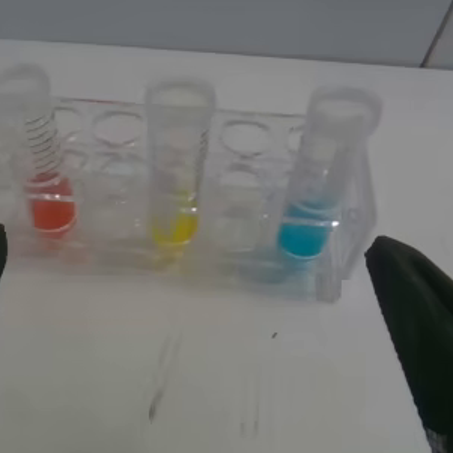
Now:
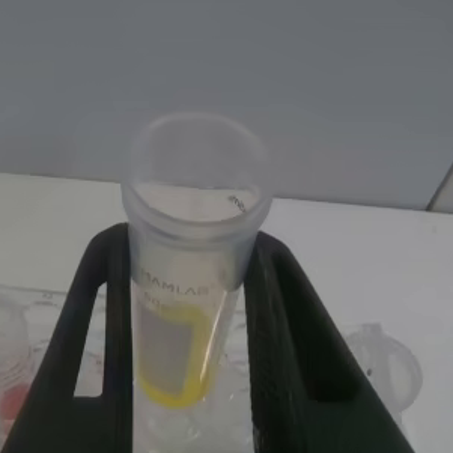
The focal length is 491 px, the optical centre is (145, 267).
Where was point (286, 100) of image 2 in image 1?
out of view
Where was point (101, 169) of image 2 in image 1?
[112, 33]
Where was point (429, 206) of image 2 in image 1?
[423, 64]
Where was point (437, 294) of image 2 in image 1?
[423, 133]
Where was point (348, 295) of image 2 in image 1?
hidden
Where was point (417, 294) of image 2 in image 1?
[404, 133]
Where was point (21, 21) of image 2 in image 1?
out of view
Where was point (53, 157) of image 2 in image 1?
[67, 21]
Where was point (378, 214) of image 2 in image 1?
[373, 71]
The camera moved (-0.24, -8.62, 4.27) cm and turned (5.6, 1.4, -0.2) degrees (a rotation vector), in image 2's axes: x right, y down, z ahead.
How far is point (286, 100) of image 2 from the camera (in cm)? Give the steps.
In image 1: out of view, so can't triangulate
Depth by eye ≈ 35.7 cm
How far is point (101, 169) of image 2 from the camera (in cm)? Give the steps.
In image 1: (112, 33)
Lens distortion: small
Without the rotation = (112, 33) rotated by (-5.6, -1.4, 0.2) degrees = (102, 89)
Parallax in y = 89 - 169 = -80 px
Pixels from centre = 89 - 267 = -178 px
Depth = (focal length · move down - pixels from centre · move ahead) / parallax = (491 · (-8.62) - (-178) · 4.27) / (-80) = (-4232.42 - (-760.06)) / (-80) = -3472.36 / (-80) = 43.4 cm
